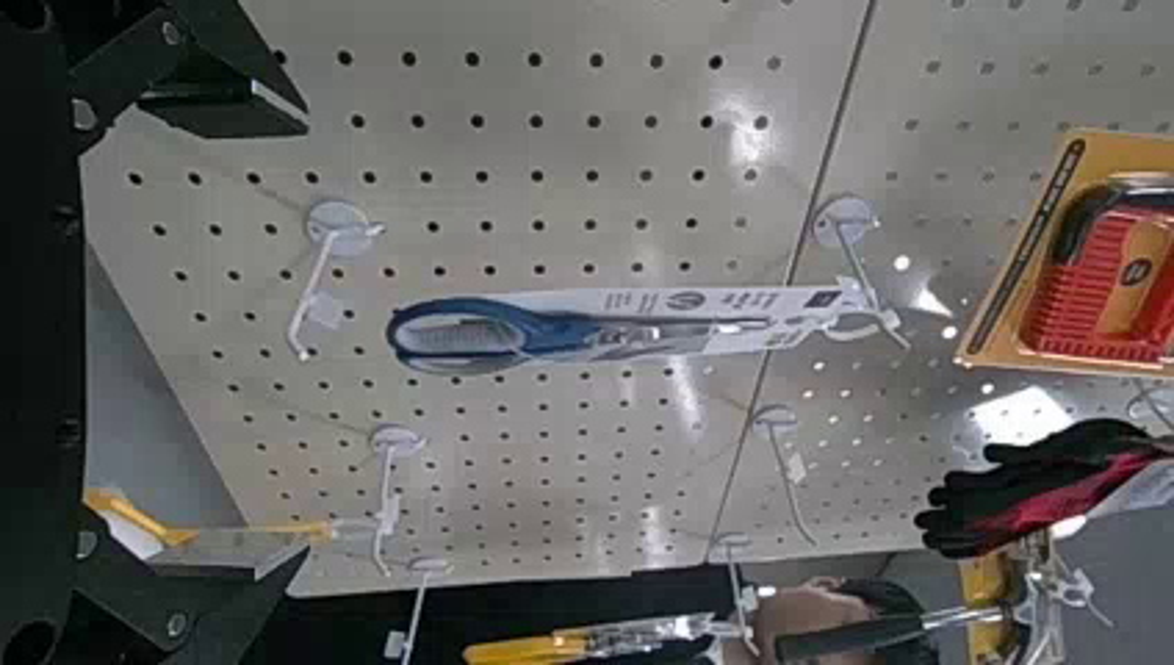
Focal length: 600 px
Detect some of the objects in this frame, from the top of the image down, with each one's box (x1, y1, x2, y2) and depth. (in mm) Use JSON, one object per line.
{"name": "red packaged tool", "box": [1019, 175, 1174, 366], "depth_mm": 282}
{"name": "white metal pegboard hook", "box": [811, 194, 911, 349], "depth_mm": 348}
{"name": "white metal pegboard hook", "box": [285, 202, 385, 363], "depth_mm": 321}
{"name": "blue handled scissors", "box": [388, 296, 773, 377], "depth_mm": 262}
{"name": "white metal pegboard hook", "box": [753, 405, 820, 546], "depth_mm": 460}
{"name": "black red work glove", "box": [916, 418, 1168, 560], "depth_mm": 396}
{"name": "white metal pegboard hook", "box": [712, 532, 759, 657], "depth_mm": 571}

